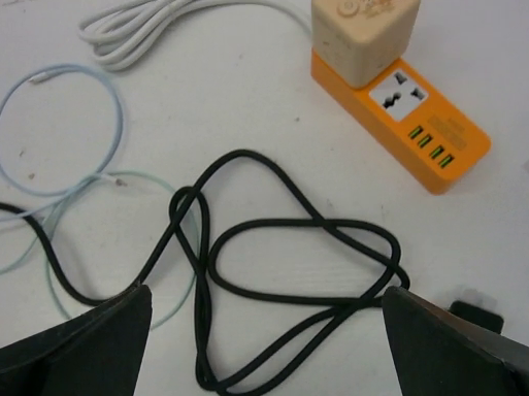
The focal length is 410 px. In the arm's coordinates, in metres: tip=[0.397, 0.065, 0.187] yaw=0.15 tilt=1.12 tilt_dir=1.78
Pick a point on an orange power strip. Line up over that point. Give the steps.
Orange power strip: at (404, 112)
Where the gripper would land: (296, 323)
Gap right in the picture ≈ 0.087 m
Gap up in the picture ≈ 0.156 m
Picture right, in the arm's axes = (cos(yaw), sin(yaw)) = (cos(0.15), sin(0.15)) = (0.989, 0.149)
Picture up, in the arm's axes = (-sin(yaw), cos(yaw)) = (-0.149, 0.989)
Move = gap right * picture right + gap up * picture up = 0.087 * (0.989, 0.149) + 0.156 * (-0.149, 0.989) = (0.063, 0.167) m
Target = tip + move = (0.397, 0.065) + (0.063, 0.167) = (0.460, 0.232) m
Distance to move = sqrt(0.063^2 + 0.167^2) = 0.178 m
Already lined up (within 0.02 m)? 0.178 >= 0.02, so no
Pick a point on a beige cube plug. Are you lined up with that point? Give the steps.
Beige cube plug: at (361, 30)
Where the gripper would land: (296, 323)
Gap right in the picture ≈ 0.052 m
Gap up in the picture ≈ 0.180 m
Picture right, in the arm's axes = (cos(yaw), sin(yaw)) = (cos(0.15), sin(0.15)) = (0.989, 0.149)
Picture up, in the arm's axes = (-sin(yaw), cos(yaw)) = (-0.149, 0.989)
Move = gap right * picture right + gap up * picture up = 0.052 * (0.989, 0.149) + 0.180 * (-0.149, 0.989) = (0.025, 0.186) m
Target = tip + move = (0.397, 0.065) + (0.025, 0.186) = (0.422, 0.251) m
Distance to move = sqrt(0.025^2 + 0.186^2) = 0.188 m
Lined up (within 0.02 m)? 0.188 >= 0.02, so no
